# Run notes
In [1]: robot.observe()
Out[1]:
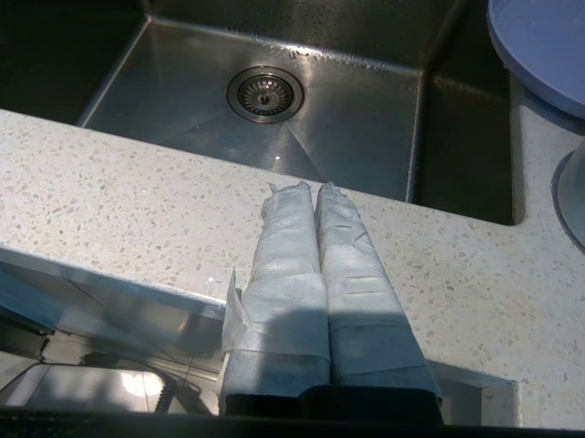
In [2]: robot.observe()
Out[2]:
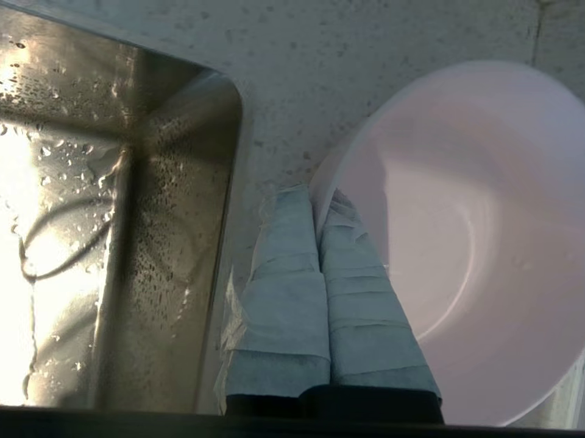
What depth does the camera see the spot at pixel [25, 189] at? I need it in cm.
32.2 cm
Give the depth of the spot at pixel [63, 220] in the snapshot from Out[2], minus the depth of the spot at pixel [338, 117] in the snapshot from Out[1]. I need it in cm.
-26.8 cm
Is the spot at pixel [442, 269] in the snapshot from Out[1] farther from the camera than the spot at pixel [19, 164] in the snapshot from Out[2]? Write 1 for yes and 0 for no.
0
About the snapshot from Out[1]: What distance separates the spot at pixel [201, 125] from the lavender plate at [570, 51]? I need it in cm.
44.2 cm
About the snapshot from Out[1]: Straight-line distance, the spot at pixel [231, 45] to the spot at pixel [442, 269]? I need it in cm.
55.8 cm
